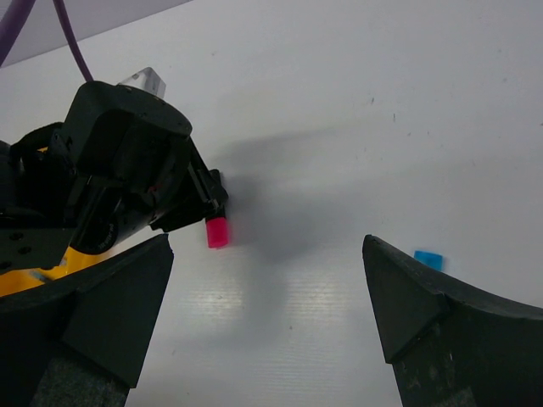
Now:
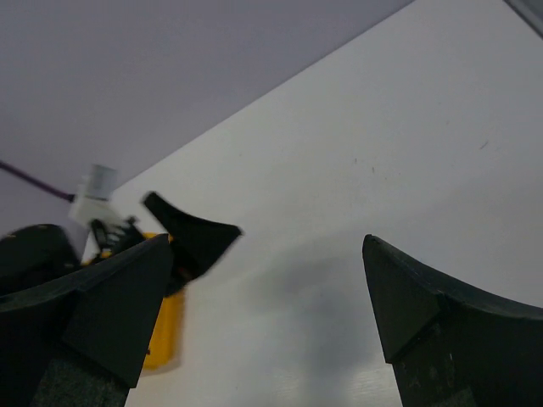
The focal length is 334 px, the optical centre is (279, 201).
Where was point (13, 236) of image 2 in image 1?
moved
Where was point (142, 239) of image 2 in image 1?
moved
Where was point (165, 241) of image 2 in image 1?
on the gripper
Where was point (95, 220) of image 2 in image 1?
moved
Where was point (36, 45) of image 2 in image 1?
out of view
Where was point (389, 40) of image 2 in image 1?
out of view
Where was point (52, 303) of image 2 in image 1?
on the gripper
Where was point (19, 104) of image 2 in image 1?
out of view
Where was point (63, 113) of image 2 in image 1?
out of view
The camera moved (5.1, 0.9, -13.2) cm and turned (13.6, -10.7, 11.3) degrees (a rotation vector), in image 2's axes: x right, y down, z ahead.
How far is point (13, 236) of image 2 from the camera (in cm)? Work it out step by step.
In image 1: it moved, so can't triangulate
Estimated depth ≈ 24.8 cm
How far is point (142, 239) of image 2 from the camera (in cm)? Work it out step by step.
In image 1: it moved, so can't triangulate
Estimated depth ≈ 32.7 cm
